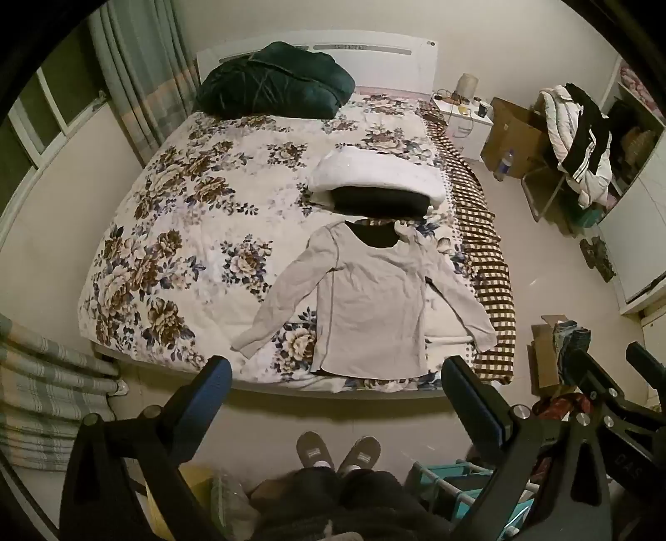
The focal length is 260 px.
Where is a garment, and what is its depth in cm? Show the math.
Location: (371, 291)
Edge pixels: (363, 378), (366, 244)
Size in pixels = sqrt((366 - 363)^2 + (378 - 244)^2) = 134 px
Real size: about 39.7 cm
Distance = focal length * real size / size in pixels = 260 * 39.7 / 134 = 77.0 cm
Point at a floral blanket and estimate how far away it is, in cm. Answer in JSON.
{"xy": [220, 211], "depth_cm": 87.7}
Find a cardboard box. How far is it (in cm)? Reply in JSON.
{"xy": [521, 130], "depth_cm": 126.4}
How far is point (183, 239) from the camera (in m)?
0.825
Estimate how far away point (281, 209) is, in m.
0.875
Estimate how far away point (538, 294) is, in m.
1.257
